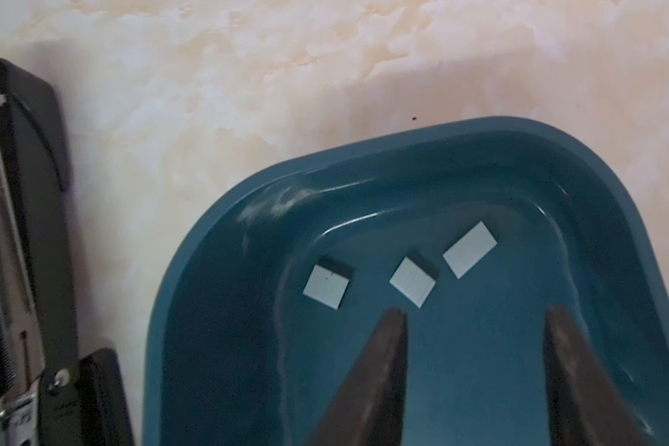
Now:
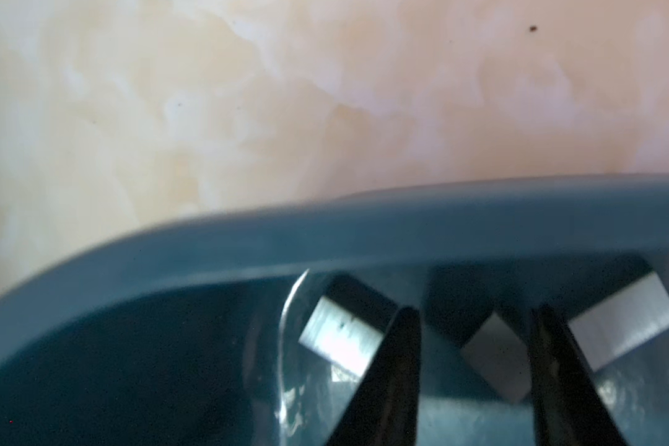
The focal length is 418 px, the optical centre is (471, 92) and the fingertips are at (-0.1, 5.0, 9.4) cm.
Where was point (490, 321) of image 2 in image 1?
[404, 261]
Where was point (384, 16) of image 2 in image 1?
[342, 123]
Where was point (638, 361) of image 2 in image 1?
[482, 270]
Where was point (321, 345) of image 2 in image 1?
[315, 292]
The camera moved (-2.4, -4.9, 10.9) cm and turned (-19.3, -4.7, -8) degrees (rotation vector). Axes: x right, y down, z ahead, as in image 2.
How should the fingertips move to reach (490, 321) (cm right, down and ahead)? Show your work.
Match in image 1: (404, 261)
Lens distortion: small
With the camera's turn undone = (404, 261) rotated by (19.3, 4.7, 8) degrees = (431, 104)
Parallax in y = 104 - 321 = -217 px
Pixels from centre = 104 - 92 = 12 px
Depth = (focal length · move down - pixels from centre · move ahead) / parallax = (418 · (-4.9) - 12 · 10.9) / (-217) = (-2048.2 - 130.8) / (-217) = -2179 / (-217) = 10.0 cm
Right of the camera ≈ 0.5 cm
Down from the camera ≈ 5.1 cm
From the fingertips = (right, down, depth) - fingertips = (0.5, 5.1, 10.0) - (-0.1, 5.0, 9.4) = (0.6, 0.1, 0.6) cm
Between the fingers? yes
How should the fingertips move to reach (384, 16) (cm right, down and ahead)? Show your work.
Match in image 1: (342, 123)
Lens distortion: small, but non-square pixels can throw off triangulation
Depth ≈ 10.7 cm
Right of the camera = (x - centre x) · depth / focal length = (384 - 471) · 10.7 / 418 = -2.2 cm
Down from the camera = (y - centre y) · depth / focal length = (16 - 92) · 10.7 / 418 = -1.9 cm
From the fingertips = (right, down, depth) - fingertips = (-2.2, -1.9, 10.7) - (-0.1, 5.0, 9.4) = (-2.1, -6.9, 1.3) cm
Between the fingers? no
